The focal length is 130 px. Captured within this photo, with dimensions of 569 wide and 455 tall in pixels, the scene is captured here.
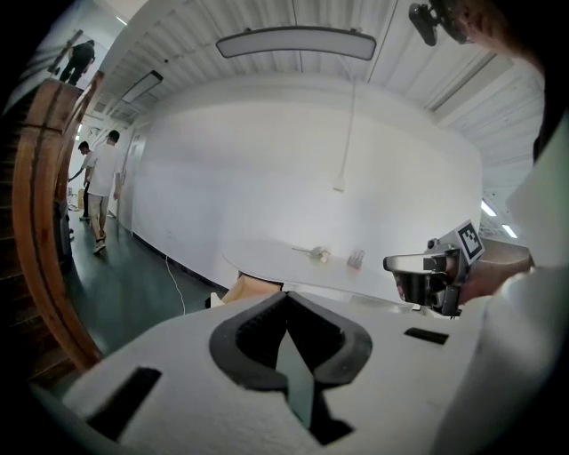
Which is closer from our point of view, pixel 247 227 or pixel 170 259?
pixel 247 227

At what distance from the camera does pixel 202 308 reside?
1023mm

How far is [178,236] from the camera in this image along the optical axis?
4.574ft

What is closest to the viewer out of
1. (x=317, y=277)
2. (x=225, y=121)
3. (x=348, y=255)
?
(x=317, y=277)

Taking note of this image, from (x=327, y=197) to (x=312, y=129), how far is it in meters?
0.648

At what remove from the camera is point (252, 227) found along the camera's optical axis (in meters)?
1.202

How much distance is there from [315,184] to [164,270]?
1985 mm

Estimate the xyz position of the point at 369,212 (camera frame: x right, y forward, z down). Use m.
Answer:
(0.712, 1.013, -0.114)

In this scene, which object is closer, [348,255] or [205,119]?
[348,255]

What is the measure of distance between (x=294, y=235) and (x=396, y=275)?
95.6 centimetres

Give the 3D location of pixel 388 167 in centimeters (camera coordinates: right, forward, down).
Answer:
(90.9, 94.9, -51.8)

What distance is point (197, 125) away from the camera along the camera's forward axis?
125.2cm

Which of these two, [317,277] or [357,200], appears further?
[357,200]

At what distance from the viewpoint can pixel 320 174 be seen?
41.89 inches

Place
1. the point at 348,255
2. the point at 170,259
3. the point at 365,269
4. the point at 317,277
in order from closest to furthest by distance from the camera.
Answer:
the point at 317,277
the point at 365,269
the point at 348,255
the point at 170,259

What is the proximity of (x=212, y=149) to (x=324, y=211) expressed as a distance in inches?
52.27

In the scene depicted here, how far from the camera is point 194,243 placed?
4.423ft

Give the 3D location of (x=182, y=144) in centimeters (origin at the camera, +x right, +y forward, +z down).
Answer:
(-129.4, 130.6, -104.7)

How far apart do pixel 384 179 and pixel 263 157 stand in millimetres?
1090

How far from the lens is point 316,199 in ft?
3.557

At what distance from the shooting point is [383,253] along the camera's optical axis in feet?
3.316

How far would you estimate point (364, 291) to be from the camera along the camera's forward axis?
0.577m

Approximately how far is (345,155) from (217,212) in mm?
1309
